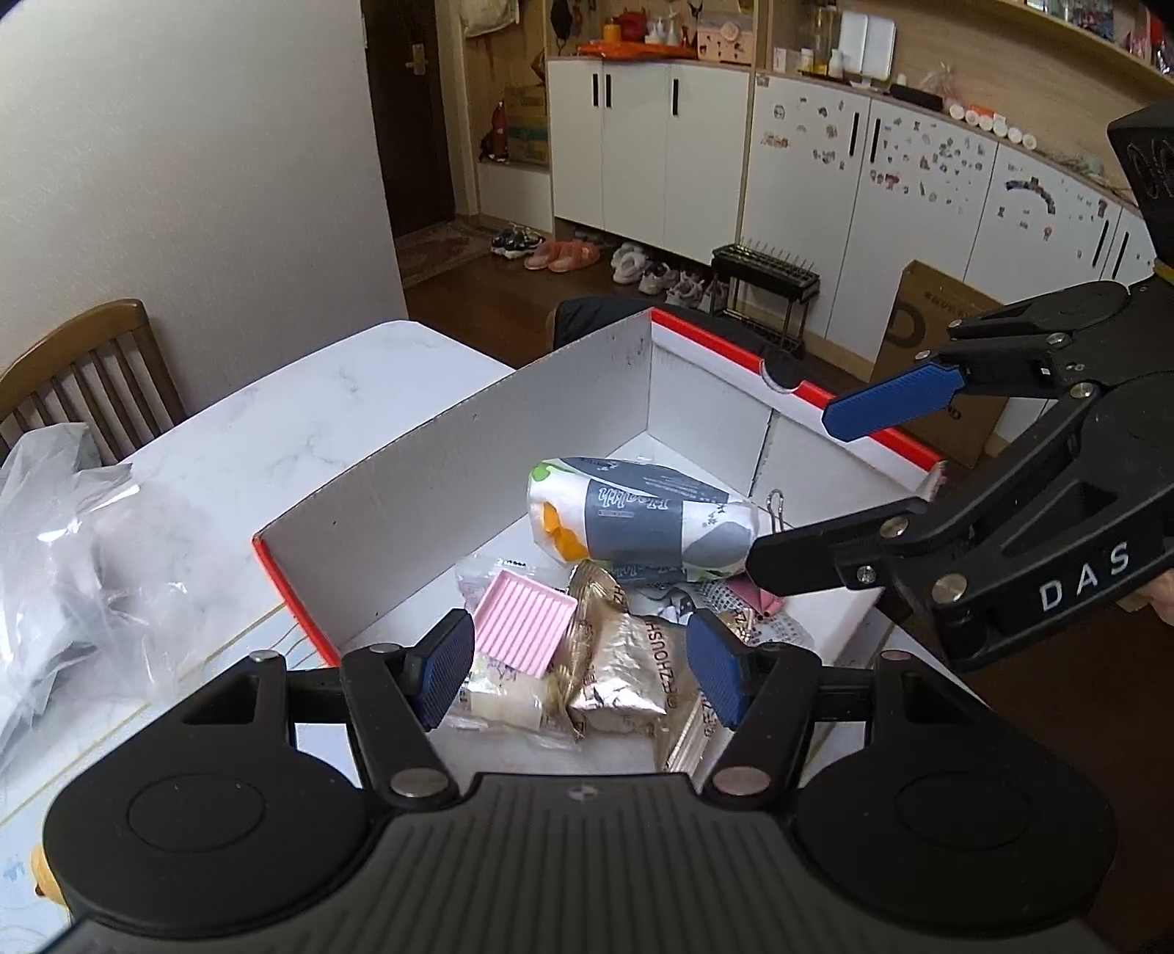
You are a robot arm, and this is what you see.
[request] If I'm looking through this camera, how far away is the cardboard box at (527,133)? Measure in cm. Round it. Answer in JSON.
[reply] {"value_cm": 223}
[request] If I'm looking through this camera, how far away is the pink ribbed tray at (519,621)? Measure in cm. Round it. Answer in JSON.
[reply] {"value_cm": 26}
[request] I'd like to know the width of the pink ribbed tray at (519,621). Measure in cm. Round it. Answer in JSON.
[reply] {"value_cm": 4}
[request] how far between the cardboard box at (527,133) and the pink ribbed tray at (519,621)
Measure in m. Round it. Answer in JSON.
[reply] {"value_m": 2.65}
